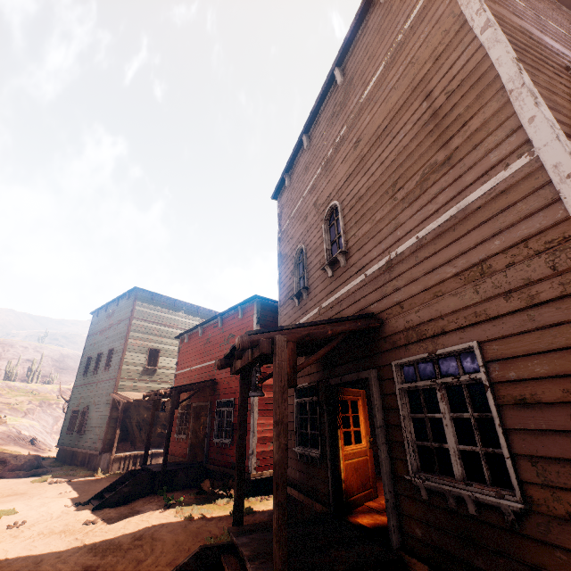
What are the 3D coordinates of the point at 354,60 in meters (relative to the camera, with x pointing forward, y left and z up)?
(6.98, -1.69, 5.50)

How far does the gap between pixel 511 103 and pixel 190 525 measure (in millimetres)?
9866

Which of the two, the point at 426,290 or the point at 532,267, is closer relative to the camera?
the point at 532,267

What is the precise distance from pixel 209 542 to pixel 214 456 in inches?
222

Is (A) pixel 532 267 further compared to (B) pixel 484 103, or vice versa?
(B) pixel 484 103

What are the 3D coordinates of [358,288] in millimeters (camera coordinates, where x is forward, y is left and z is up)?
(5527, -1408, -60)

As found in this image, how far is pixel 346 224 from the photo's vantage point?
632 cm

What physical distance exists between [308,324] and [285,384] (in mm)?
1040

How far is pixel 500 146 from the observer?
10.7 feet

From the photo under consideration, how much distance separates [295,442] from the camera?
718cm

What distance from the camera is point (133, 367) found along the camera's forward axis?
61.5ft

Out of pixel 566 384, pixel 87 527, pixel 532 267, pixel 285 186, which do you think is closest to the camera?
pixel 566 384

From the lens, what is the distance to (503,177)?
3.14 m

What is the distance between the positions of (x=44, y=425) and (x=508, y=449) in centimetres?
4553

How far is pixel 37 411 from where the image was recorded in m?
34.8

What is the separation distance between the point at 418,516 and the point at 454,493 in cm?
77

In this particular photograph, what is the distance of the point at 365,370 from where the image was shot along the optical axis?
4820 mm

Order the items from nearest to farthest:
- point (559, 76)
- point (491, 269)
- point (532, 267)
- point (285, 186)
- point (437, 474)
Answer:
point (532, 267) < point (491, 269) < point (437, 474) < point (559, 76) < point (285, 186)

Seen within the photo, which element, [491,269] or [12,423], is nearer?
[491,269]

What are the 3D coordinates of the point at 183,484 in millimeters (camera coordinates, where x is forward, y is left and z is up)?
(10484, 3751, -7290)

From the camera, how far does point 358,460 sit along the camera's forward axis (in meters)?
6.01

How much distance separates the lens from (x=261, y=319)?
455 inches

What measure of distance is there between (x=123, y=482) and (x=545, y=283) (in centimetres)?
1372
